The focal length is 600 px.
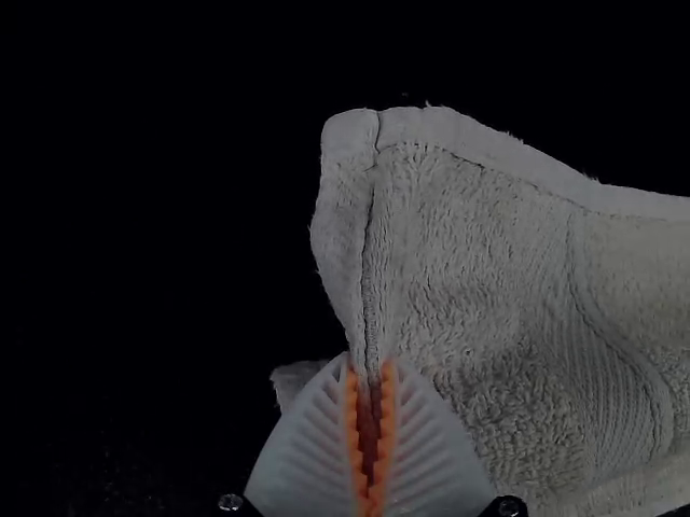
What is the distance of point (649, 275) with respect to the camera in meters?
0.17

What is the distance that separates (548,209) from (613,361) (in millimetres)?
50

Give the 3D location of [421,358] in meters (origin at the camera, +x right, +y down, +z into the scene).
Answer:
(0.012, 0.023, 0.153)

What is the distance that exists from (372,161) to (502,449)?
0.09m

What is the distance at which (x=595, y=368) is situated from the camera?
16.2 centimetres

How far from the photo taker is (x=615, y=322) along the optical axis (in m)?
0.17

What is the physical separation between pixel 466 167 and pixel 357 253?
0.137 feet

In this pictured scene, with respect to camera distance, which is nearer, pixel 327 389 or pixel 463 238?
pixel 327 389

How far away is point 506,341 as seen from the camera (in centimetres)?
16.1

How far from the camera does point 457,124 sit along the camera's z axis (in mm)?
164

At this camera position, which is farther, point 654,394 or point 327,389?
point 654,394

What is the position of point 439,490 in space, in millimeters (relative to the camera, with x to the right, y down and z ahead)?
(11, 39, 99)

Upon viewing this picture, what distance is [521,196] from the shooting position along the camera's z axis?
0.551 feet

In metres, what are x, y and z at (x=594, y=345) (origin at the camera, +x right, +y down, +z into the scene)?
(0.064, 0.022, 0.163)

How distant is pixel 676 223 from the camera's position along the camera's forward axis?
6.91 inches

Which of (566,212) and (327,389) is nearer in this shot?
(327,389)

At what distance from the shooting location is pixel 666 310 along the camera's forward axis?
0.17 metres

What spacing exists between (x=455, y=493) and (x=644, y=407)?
0.09 metres

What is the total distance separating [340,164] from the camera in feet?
0.50

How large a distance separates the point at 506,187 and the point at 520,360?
4.9 cm
